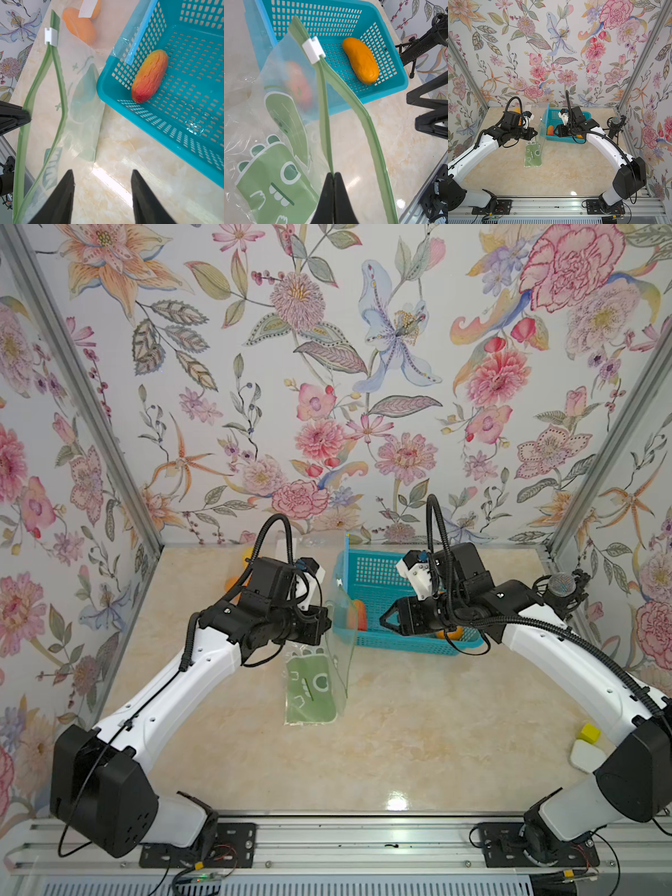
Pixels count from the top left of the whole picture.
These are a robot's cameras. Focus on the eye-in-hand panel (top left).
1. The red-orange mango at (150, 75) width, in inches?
About 2.0in, judging by the image.
